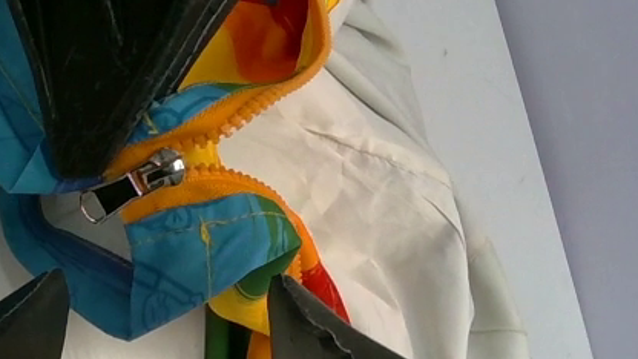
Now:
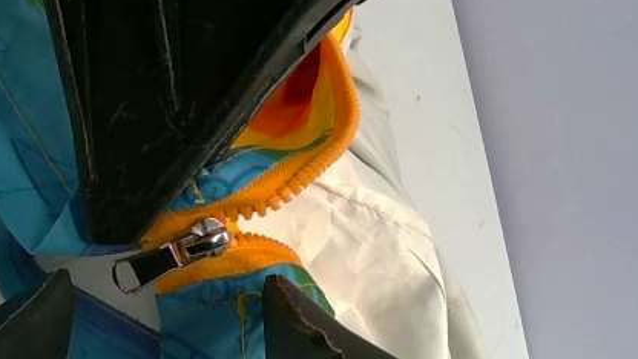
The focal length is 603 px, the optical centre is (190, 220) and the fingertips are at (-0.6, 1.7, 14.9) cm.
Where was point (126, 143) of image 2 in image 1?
[80, 83]
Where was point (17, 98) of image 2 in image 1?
[2, 58]
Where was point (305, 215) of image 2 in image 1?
[315, 167]
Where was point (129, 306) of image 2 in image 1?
[103, 237]
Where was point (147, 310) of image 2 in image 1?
[119, 240]
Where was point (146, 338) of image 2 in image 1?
[124, 270]
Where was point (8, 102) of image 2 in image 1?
out of view
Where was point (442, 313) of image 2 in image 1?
[462, 260]
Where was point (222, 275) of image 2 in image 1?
[184, 204]
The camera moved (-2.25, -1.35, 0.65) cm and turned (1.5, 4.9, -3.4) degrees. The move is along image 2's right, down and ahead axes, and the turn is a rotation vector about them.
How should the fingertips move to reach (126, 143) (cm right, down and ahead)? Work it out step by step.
In image 1: (80, 83)
Lens distortion: small
With the camera's turn undone = (80, 83) rotated by (-1.5, -4.9, 3.4) degrees = (35, 89)
Parallax in x = 35 - 126 = -91 px
Pixels from centre = 35 - 190 = -155 px
Depth = (focal length × move right - pixels from centre × move ahead) / parallax = (603 × (-2.25) - (-155) × 0.65) / (-91) = (-1356.75 - (-100.75)) / (-91) = -1256 / (-91) = 13.8 cm
Right of the camera = (x - centre x) × depth / focal length = (126 - 190) × 13.8 / 603 = -1.5 cm
Down from the camera = (y - centre y) × depth / focal length = (143 - 220) × 13.8 / 603 = -1.8 cm
Offset = (right, down, depth) - fingertips = (-1.5, -1.8, 13.8) - (-0.6, 1.7, 14.9) = (-0.9, -3.5, -1.1) cm
Would closing now pinch that exact spot? no
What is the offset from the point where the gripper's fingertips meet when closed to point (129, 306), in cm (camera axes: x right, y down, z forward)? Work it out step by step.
In image 1: (103, 237)
Lens distortion: small
With the camera's turn undone = (103, 237) rotated by (-1.5, -4.9, 3.4) degrees = (48, 246)
Parallax in x = 48 - 129 = -81 px
Pixels from centre = 48 - 190 = -142 px
Depth = (focal length × move right - pixels from centre × move ahead) / parallax = (603 × (-2.25) - (-142) × 0.65) / (-81) = (-1356.75 - (-92.3)) / (-81) = -1264.45 / (-81) = 15.6 cm
Right of the camera = (x - centre x) × depth / focal length = (129 - 190) × 15.6 / 603 = -1.6 cm
Down from the camera = (y - centre y) × depth / focal length = (306 - 220) × 15.6 / 603 = 2.2 cm
Offset = (right, down, depth) - fingertips = (-1.6, 2.2, 15.6) - (-0.6, 1.7, 14.9) = (-1.0, 0.5, 0.7) cm
Would closing now pinch that exact spot? yes
